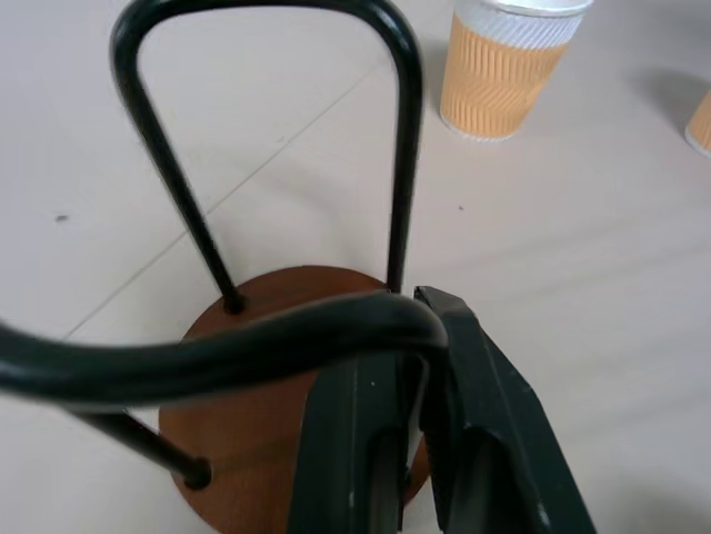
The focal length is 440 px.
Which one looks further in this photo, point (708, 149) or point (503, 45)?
point (708, 149)

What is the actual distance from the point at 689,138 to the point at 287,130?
10.76 inches

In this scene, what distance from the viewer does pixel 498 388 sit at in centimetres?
6.5

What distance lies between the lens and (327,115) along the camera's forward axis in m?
0.29

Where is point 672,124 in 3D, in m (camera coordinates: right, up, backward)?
(0.228, 0.104, -0.310)

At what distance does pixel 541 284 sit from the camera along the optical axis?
22.1 cm

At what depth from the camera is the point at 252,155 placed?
10.42 inches

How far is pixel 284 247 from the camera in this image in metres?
0.22

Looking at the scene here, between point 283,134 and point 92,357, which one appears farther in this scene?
point 283,134

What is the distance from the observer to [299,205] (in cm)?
24.3

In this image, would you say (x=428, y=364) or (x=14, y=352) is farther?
(x=428, y=364)

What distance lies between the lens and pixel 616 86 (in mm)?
330

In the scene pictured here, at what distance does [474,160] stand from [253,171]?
0.445 ft

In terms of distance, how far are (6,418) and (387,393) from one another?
18.6 cm

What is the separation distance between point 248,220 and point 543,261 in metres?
0.16

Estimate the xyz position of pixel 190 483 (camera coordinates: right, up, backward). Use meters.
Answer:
(-0.054, -0.071, -0.142)

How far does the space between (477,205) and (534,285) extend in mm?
58

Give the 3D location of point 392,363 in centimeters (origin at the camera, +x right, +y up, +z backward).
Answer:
(0.6, -1.5, -6.9)

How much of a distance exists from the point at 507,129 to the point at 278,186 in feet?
0.49

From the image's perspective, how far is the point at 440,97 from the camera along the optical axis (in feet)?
1.00

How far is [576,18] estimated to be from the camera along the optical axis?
22.2 cm

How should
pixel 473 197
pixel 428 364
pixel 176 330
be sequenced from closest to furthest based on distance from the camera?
pixel 428 364 → pixel 176 330 → pixel 473 197

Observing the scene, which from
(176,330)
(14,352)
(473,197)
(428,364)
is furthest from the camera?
(473,197)
